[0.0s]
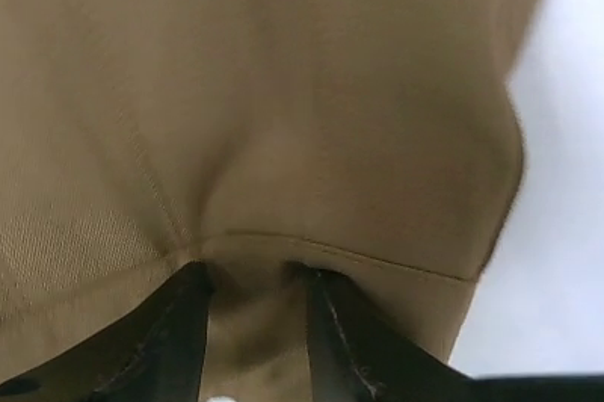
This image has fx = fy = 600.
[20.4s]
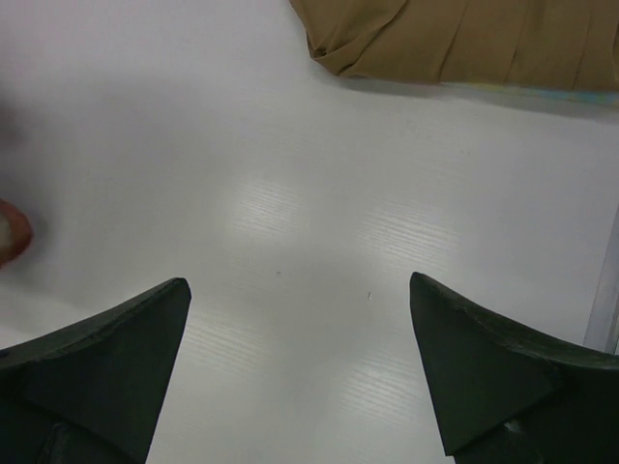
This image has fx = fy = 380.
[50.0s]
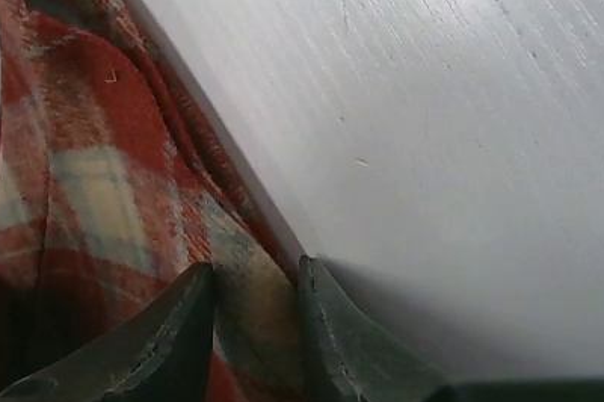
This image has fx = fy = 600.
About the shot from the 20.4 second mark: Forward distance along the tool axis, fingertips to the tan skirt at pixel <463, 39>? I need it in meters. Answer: 0.238 m forward.
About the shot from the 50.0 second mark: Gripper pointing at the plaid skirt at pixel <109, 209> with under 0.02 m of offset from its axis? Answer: Nope.
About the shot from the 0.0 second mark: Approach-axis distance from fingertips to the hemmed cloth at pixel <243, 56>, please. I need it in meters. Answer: That'd be 0.032 m.
